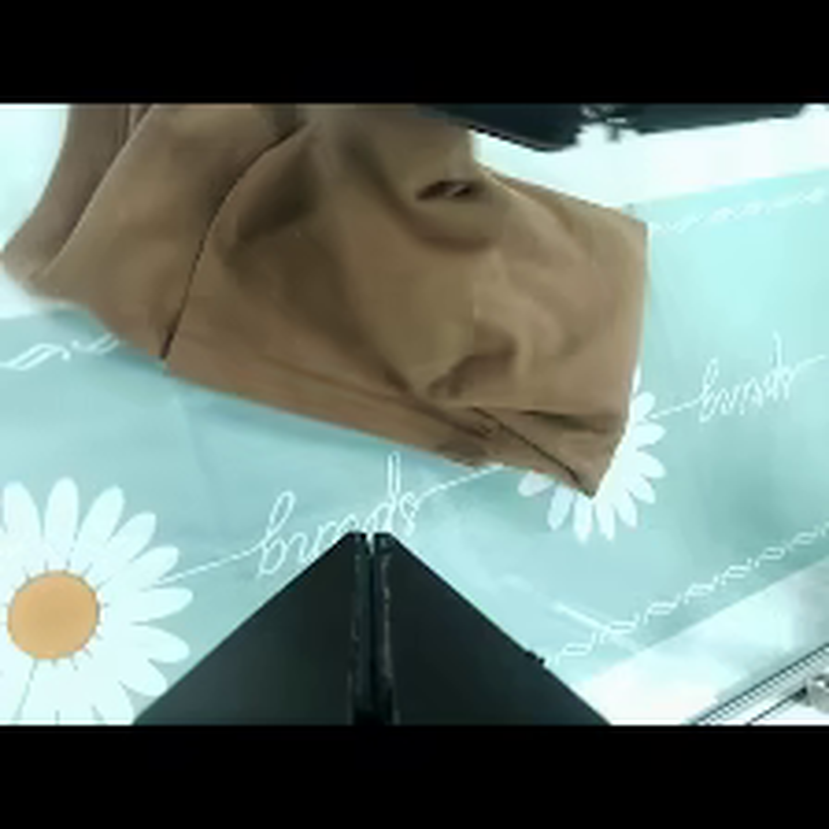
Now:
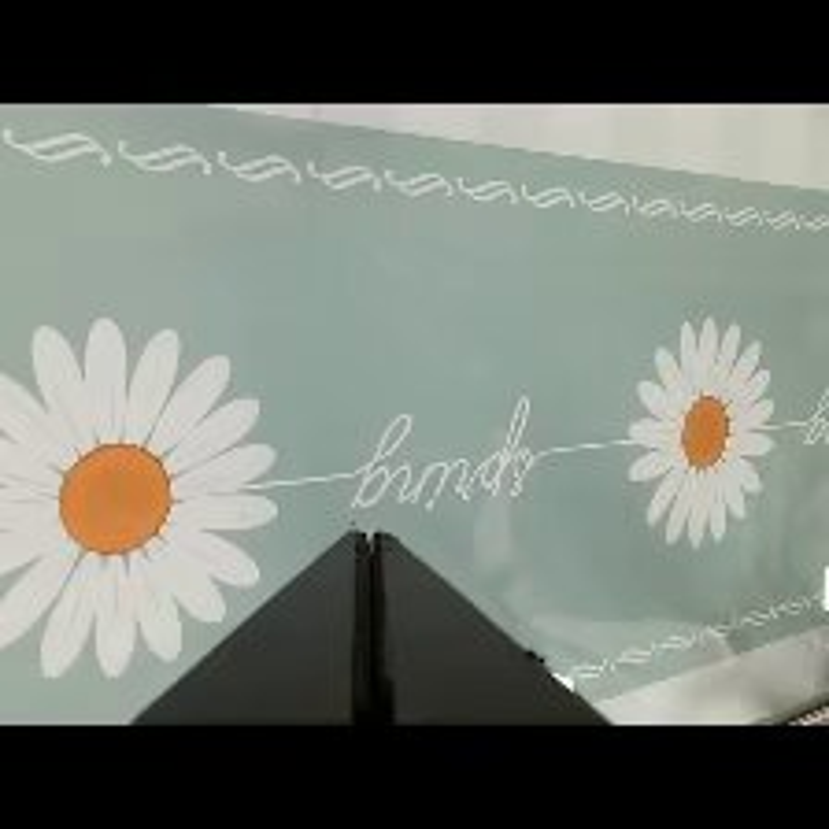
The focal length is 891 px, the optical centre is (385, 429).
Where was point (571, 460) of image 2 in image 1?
[457, 493]
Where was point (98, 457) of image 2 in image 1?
[30, 587]
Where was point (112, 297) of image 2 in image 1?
[14, 466]
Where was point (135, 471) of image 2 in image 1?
[63, 591]
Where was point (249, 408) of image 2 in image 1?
[148, 521]
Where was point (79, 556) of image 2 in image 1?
[33, 665]
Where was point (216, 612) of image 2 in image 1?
[158, 686]
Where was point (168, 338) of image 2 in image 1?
[66, 485]
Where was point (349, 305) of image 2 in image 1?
[212, 420]
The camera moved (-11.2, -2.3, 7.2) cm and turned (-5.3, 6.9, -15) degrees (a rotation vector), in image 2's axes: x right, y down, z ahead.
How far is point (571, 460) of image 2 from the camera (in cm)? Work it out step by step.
In image 1: (457, 493)
Lens distortion: small
Corrected for the turn = (457, 493) rotated by (5.3, -6.9, 15) degrees = (342, 414)
Disparity in x = 342 - 571 = -229 px
Pixels from centre = 342 - 385 = -43 px
Depth = (focal length · move right - pixels from centre · move ahead) / disparity = (891 · (-11.2) - (-43) · 7.2) / (-229) = (-9979.2 - (-309.6)) / (-229) = -9669.6 / (-229) = 42.2 cm
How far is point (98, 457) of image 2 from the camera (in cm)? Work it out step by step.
In image 1: (30, 587)
Lens distortion: small
Corrected for the turn = (30, 587) rotated by (5.3, -6.9, 15) degrees = (-117, 395)
Disparity in x = -117 - 98 = -215 px
Pixels from centre = -117 - 385 = -502 px
Depth = (focal length · move right - pixels from centre · move ahead) / disparity = (891 · (-11.2) - (-502) · 7.2) / (-215) = (-9979.2 - (-3614.4)) / (-215) = -6364.8 / (-215) = 29.6 cm
